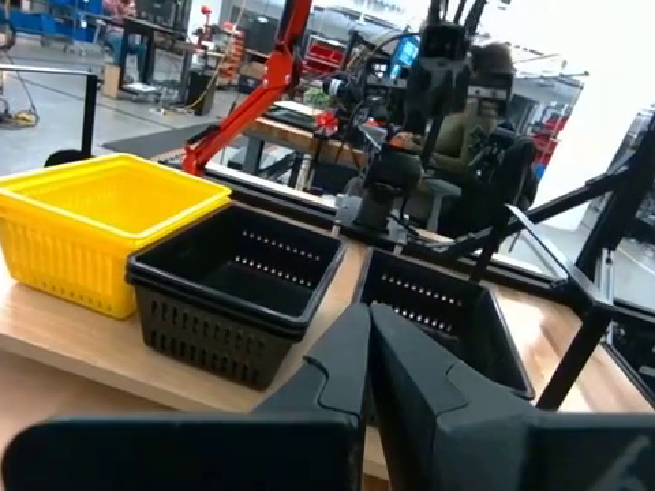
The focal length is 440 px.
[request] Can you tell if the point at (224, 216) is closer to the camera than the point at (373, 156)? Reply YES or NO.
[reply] YES
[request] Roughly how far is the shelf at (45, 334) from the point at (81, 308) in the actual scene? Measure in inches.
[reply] 1.4in
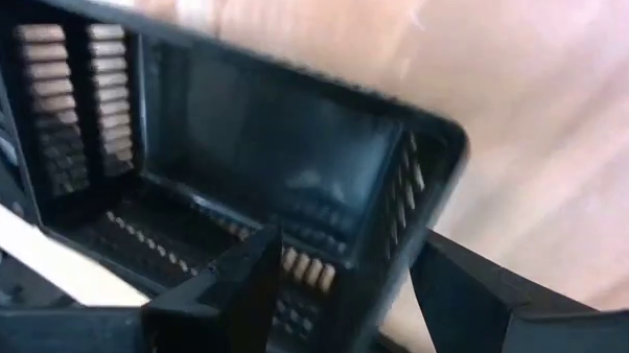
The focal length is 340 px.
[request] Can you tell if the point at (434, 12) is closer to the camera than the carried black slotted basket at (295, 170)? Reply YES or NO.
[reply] YES
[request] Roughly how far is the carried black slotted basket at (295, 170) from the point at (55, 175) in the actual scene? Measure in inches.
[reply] 5.0in
